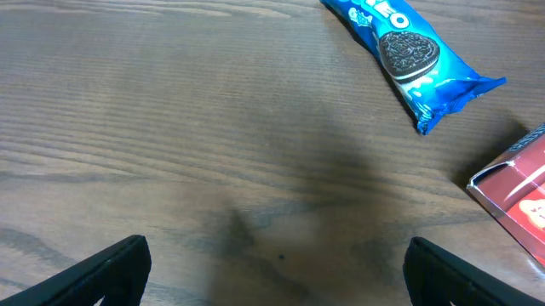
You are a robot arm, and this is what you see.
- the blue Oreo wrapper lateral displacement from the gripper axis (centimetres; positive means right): 11
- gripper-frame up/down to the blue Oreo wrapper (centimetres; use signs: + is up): 3
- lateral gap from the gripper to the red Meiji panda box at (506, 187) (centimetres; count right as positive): 12
